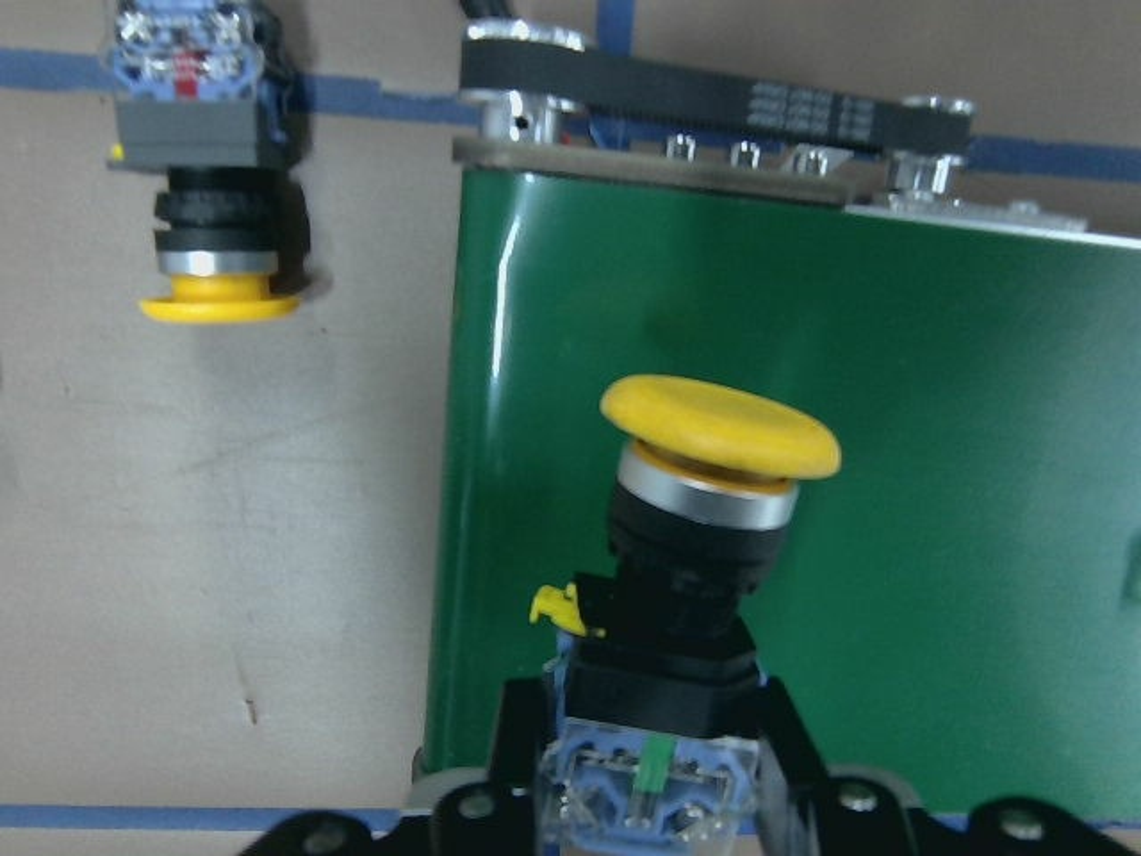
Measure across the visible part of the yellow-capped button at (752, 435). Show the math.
Physical span ≈ 3.9 cm
Edge pixels: (604, 399), (839, 456)
Span in pixels = √((839 - 604)² + (456 - 399)²) = 242 px
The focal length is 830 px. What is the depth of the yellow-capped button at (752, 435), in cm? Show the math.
Distance from the camera = focal length · physical span / span in pixels = 830 · 3.9 / 242 = 13.4 cm
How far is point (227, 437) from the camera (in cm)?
25.0
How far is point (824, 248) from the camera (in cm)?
17.4
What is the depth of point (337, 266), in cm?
23.8
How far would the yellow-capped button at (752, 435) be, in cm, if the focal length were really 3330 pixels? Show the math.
Distance from the camera = focal length · physical span / span in pixels = 3330 · 3.9 / 242 = 53.7 cm
